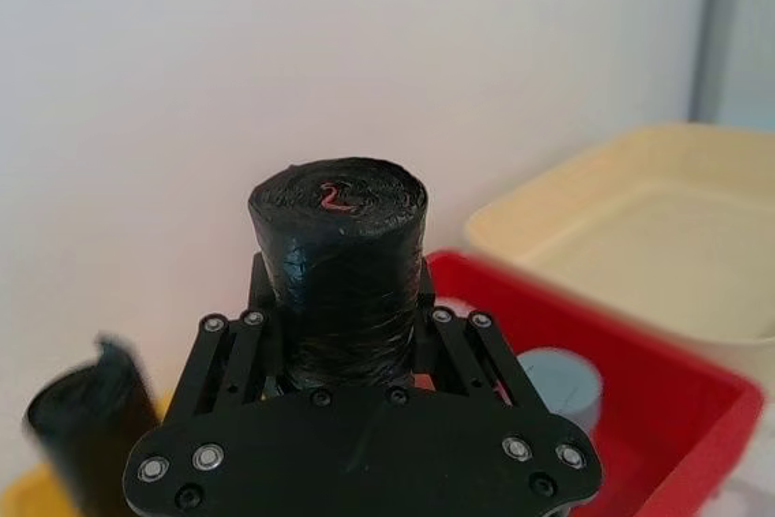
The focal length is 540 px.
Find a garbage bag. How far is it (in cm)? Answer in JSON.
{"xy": [339, 239], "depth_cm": 12.9}
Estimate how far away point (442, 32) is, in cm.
44.6
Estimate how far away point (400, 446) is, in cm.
10.4
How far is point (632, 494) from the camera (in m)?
0.306
